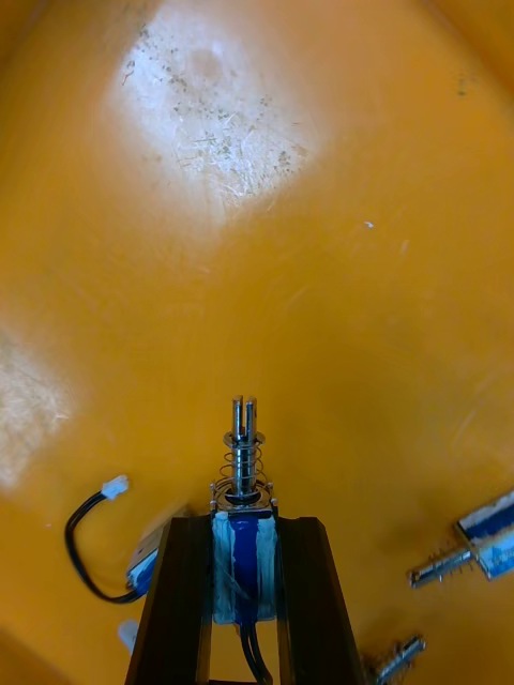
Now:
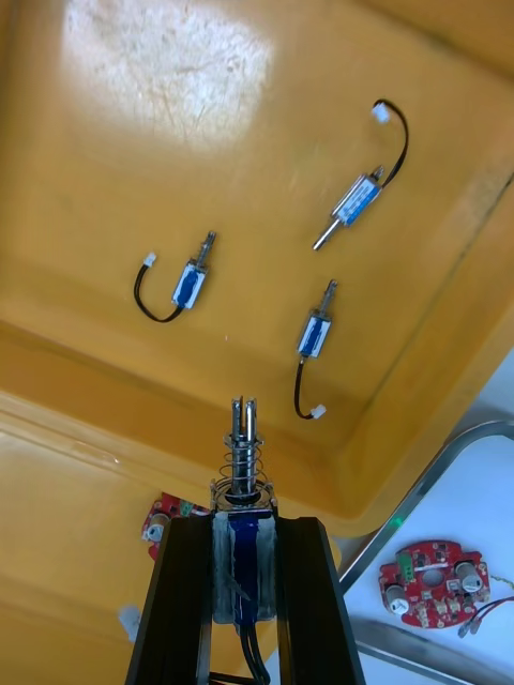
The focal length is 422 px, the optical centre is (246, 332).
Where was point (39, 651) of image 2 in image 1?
out of view
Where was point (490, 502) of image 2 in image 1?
out of view
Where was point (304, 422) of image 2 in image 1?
out of view
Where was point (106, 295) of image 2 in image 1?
[14, 511]
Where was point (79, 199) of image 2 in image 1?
[28, 348]
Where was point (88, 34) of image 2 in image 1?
[153, 99]
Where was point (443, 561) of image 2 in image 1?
out of view
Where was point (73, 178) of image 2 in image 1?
[31, 310]
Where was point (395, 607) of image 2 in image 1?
out of view
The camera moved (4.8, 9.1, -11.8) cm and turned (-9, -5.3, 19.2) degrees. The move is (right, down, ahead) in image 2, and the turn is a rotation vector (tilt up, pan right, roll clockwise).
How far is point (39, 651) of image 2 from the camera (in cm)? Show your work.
In image 1: out of view, so can't triangulate
Estimated depth ≈ 40.3 cm
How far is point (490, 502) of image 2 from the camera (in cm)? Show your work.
In image 1: out of view, so can't triangulate
Estimated depth ≈ 33.8 cm
